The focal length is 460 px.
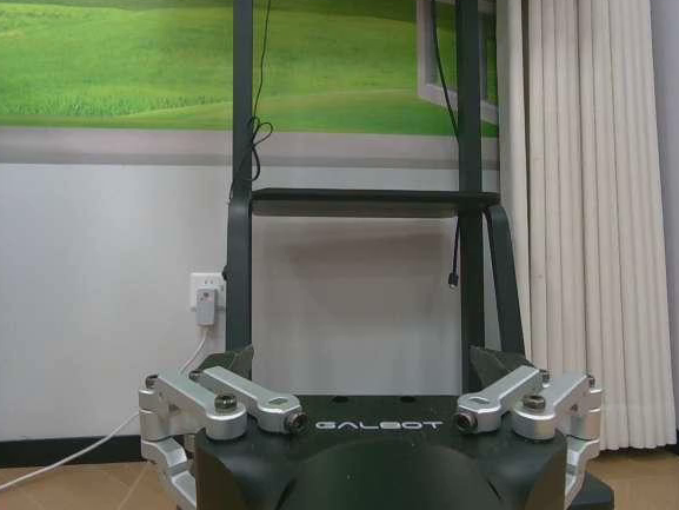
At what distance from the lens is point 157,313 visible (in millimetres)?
1074

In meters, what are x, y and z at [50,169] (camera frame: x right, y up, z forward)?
(-0.666, 0.198, 1.049)

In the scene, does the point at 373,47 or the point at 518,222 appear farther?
the point at 373,47

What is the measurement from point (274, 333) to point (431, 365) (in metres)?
0.398

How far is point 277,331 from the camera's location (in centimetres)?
110.9

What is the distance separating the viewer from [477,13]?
106.0 cm

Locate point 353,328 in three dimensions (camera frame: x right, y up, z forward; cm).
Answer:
(3.4, -17.9, 113.3)

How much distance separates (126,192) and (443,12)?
0.908 meters

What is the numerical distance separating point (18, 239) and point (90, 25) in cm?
52.6

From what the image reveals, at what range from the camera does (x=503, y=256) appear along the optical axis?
0.912m

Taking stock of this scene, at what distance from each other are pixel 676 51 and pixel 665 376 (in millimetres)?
759

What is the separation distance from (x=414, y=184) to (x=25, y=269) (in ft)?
3.058

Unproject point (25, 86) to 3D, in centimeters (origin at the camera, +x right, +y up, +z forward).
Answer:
(-72.2, 38.8, 104.4)

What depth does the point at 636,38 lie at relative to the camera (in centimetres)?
107.6

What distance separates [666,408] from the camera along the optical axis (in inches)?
41.57

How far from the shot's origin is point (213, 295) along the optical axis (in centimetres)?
106.2

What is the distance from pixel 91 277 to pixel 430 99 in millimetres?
926

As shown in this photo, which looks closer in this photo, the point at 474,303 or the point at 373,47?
the point at 474,303

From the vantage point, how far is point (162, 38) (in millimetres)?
1084

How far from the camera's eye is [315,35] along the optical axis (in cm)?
112.9
